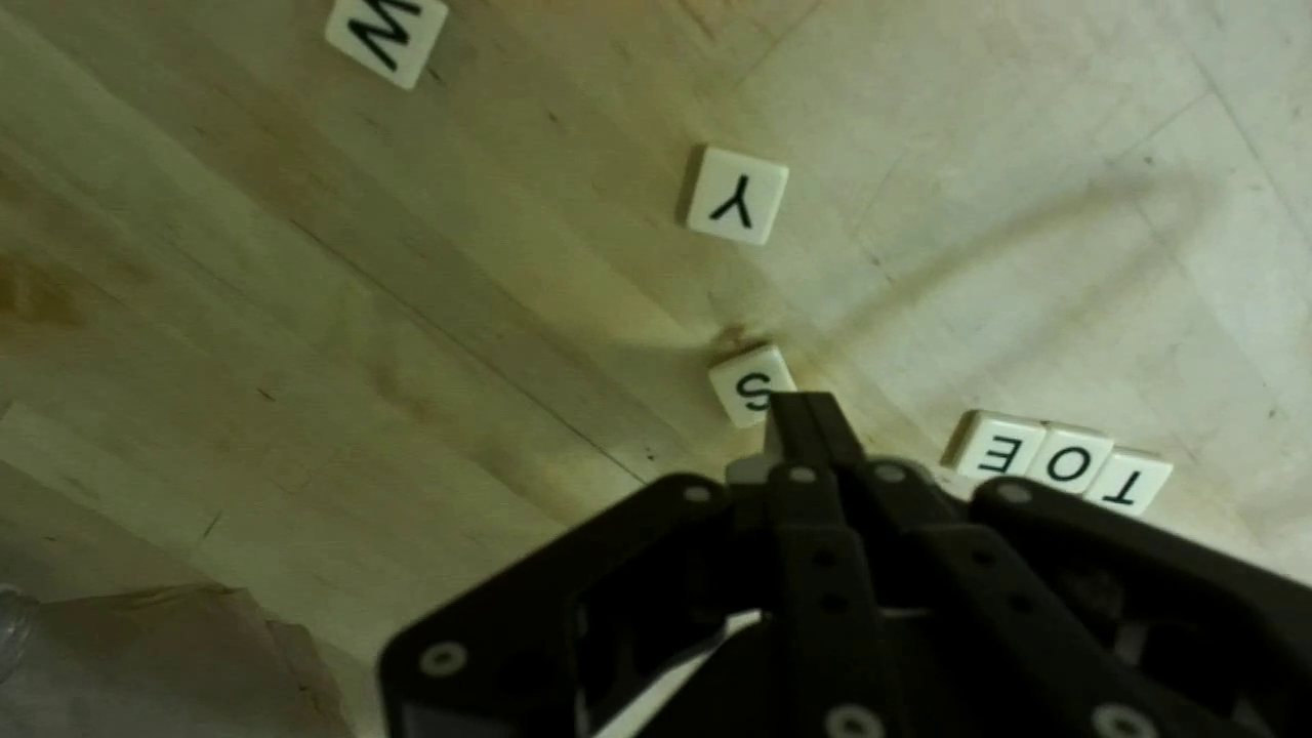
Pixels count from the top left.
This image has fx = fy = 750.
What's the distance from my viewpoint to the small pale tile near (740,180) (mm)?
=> 163 mm
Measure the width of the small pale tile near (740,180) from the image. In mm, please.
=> 19 mm
